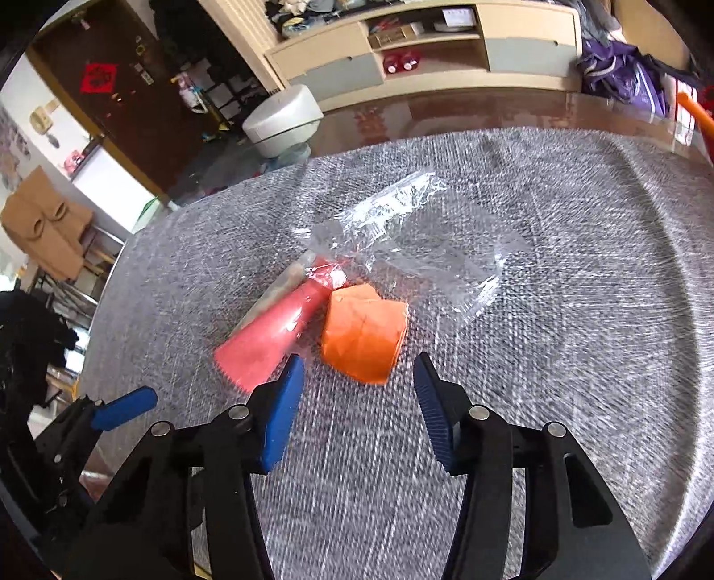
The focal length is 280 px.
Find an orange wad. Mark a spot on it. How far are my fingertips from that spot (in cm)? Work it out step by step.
Where the fingertips would meet: at (359, 369), depth ≈ 12.9 cm
Orange wad: at (364, 341), depth ≈ 13.1 cm
Ahead = object depth - fingertip depth = 13.1 - 12.9 = 0.2 cm
Right of the fingertips ≈ 0.3 cm
Down from the fingertips ≈ -1.3 cm
Distance = √(ahead² + right² + down²) = √(0.2² + 0.3² + (-1.3)²) = 1.3 cm
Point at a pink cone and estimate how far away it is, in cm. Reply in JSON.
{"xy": [272, 335], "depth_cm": 14.8}
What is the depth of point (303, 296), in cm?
15.5
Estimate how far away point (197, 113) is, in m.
1.553
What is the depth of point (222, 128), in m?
1.614
